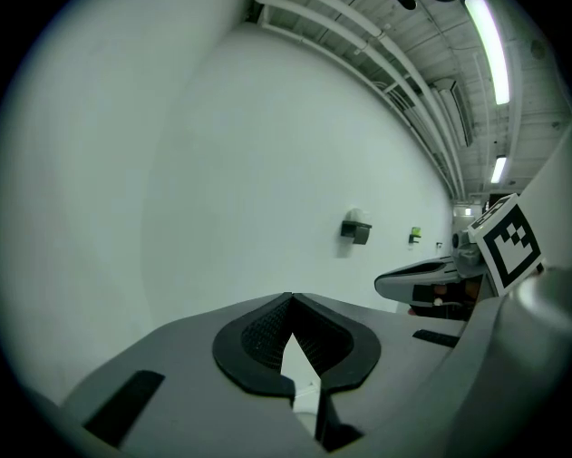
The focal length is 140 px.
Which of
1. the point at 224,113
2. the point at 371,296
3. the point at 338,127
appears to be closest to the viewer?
the point at 224,113

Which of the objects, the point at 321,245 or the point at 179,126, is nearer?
the point at 179,126

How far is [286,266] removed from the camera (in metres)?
0.719

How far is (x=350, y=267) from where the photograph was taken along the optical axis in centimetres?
90.8

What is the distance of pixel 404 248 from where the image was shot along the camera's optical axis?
4.127 ft

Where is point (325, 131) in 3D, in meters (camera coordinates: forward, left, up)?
(0.727, -0.247, 0.613)

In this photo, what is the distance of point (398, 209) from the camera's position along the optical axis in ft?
3.655

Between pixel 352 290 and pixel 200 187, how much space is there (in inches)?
46.12

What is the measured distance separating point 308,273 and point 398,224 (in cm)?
109.3

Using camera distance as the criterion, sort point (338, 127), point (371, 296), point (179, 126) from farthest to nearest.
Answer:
1. point (371, 296)
2. point (338, 127)
3. point (179, 126)

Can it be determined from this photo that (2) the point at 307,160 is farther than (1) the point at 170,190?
Yes

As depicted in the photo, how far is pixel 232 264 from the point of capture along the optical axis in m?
0.609

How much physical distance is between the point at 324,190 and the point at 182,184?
72.3 centimetres

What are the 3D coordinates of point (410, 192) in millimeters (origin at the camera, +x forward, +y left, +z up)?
(1215, -1422, 412)

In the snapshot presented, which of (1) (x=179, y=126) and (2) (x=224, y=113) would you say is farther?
(2) (x=224, y=113)

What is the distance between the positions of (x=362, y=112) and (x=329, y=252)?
1.176 metres

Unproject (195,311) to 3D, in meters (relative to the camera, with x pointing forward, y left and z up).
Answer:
(0.547, 0.445, -0.406)

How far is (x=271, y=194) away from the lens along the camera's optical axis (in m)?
0.648

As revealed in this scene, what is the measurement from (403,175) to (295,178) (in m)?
1.324

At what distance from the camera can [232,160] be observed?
0.561 m

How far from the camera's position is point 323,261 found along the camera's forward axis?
2.651 ft

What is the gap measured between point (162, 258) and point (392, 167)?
180.3 centimetres

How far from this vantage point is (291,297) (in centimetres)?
10.2
